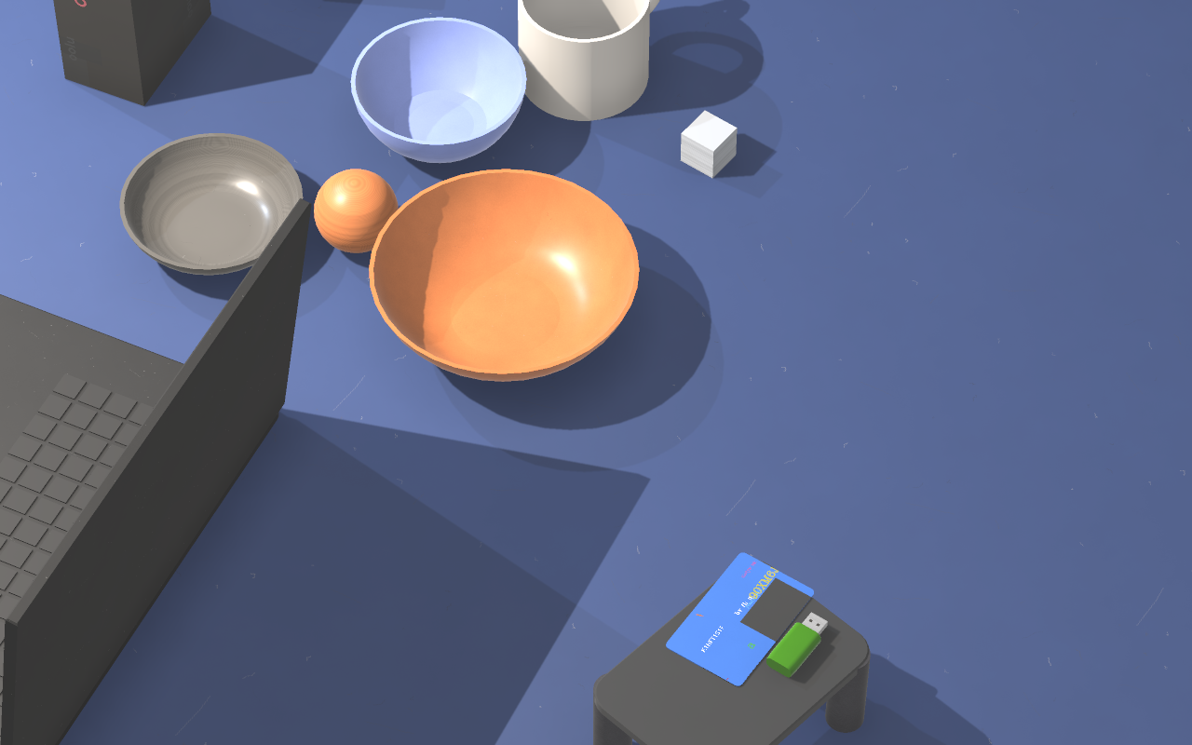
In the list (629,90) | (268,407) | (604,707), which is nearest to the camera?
(604,707)

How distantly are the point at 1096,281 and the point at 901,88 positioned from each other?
0.215 metres

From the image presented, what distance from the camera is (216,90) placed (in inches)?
106.55

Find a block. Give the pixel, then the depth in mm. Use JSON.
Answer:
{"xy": [708, 143], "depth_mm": 2639}

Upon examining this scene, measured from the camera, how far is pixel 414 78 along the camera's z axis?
8.848 feet

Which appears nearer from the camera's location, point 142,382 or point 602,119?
point 142,382

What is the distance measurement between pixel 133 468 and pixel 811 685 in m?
0.424

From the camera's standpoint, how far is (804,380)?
2.543 metres

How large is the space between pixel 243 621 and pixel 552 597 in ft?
0.637

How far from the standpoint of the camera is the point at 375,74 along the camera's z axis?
105.43 inches

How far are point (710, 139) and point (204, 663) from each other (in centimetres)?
52.7

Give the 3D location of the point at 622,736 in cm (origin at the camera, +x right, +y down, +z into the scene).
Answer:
(1.6, 21.9, 232.6)

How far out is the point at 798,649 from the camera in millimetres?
2311

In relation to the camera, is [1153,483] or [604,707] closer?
[604,707]

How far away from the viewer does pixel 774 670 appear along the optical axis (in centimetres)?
231.3

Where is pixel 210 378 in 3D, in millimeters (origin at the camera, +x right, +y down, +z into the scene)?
(-230, 4, 2306)

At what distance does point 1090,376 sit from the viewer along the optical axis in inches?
100.21

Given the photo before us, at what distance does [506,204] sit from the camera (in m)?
2.602
